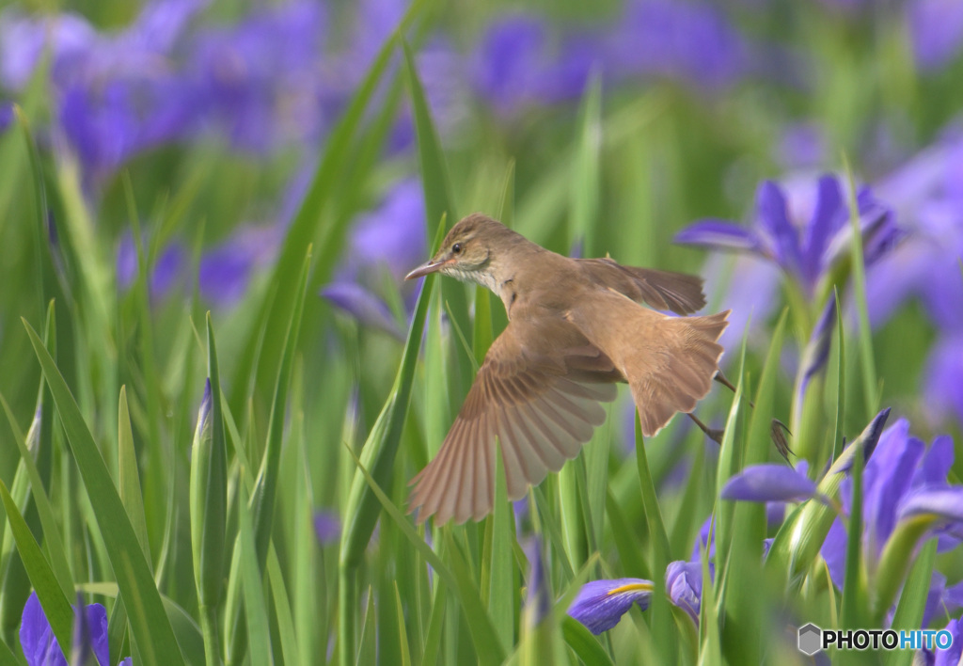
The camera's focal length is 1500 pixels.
To pick up the brown bird @ (561,360), how wide is it across (metres)? Answer: 0.151 meters
How far off is the purple iris flower @ (800,231) from whoever took this picture (metres)? Answer: 0.834 meters
How far does the brown bird @ (561,360) lie from the point of view of this shot (metres)? Answer: 0.658 meters
